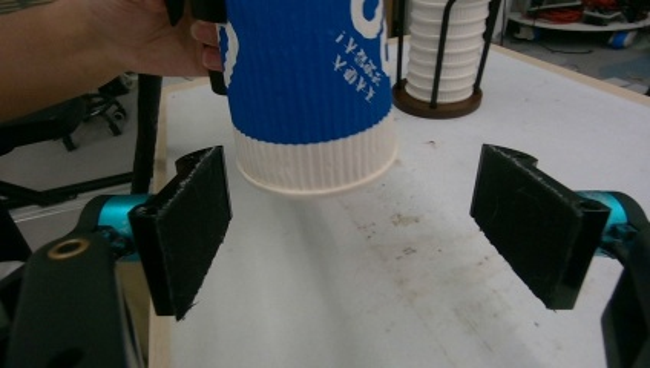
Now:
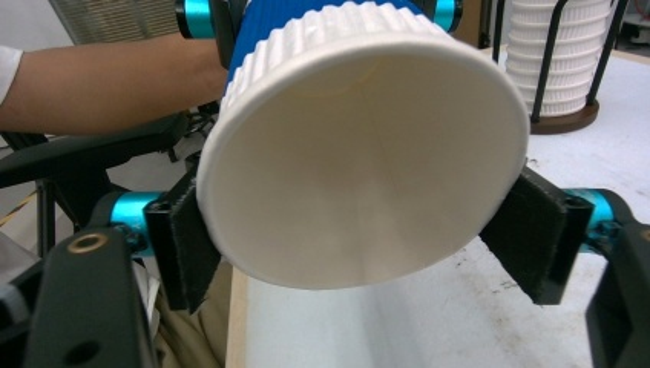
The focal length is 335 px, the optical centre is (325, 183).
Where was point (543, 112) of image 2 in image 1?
[439, 99]
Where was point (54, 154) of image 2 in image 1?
out of view
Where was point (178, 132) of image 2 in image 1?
[76, 117]
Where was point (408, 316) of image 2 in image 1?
[325, 287]
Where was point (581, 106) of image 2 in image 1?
[469, 94]
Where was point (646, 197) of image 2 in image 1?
hidden
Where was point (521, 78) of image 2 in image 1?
[421, 68]
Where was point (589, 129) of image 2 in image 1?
[475, 114]
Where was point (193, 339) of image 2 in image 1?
hidden
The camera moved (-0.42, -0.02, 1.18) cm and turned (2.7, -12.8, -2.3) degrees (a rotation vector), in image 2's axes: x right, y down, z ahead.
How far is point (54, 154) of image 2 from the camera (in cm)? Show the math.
In image 1: out of view, so can't triangulate
Depth ~ 38.0 cm
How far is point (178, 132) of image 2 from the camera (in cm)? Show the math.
In image 1: (76, 117)
Lens distortion: small
Corrected for the turn = (76, 117) rotated by (-2.7, 12.8, 2.3) degrees = (181, 133)
Disparity in x = 181 - 178 = 3 px, too small to triangulate
Depth ~ 39.0 cm
